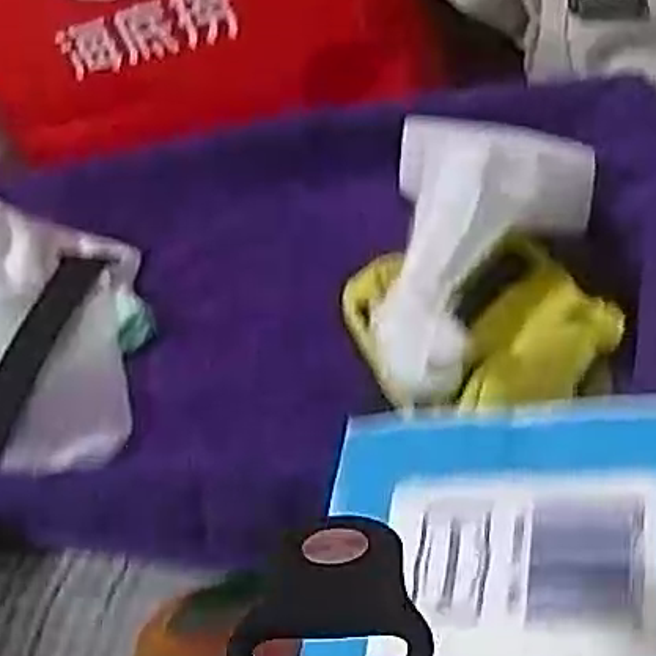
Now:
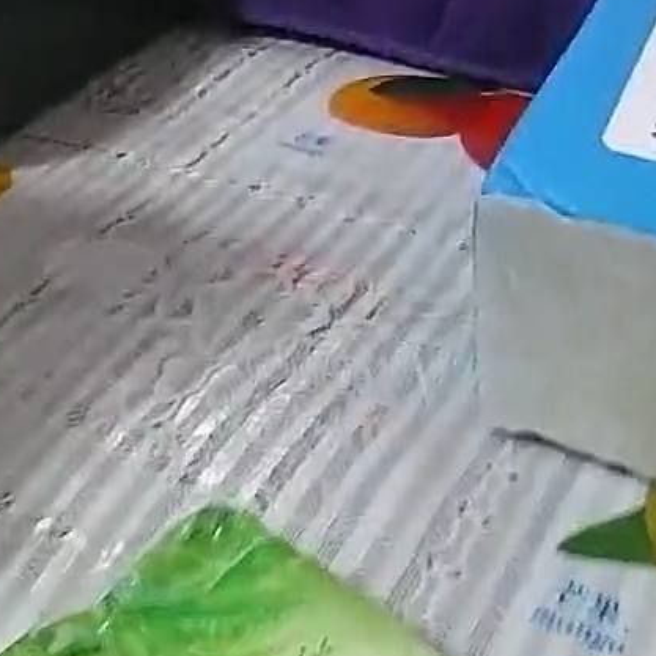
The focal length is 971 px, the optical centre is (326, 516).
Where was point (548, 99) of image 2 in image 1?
out of view
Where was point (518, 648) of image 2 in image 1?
out of view
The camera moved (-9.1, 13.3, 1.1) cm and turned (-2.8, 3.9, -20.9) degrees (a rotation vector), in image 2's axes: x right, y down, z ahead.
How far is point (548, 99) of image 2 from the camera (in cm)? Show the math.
Same point in image 1: out of view, so can't triangulate
Depth ≈ 17.0 cm
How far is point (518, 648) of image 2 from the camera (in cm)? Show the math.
Same point in image 1: out of view, so can't triangulate
Depth ≈ 15.9 cm
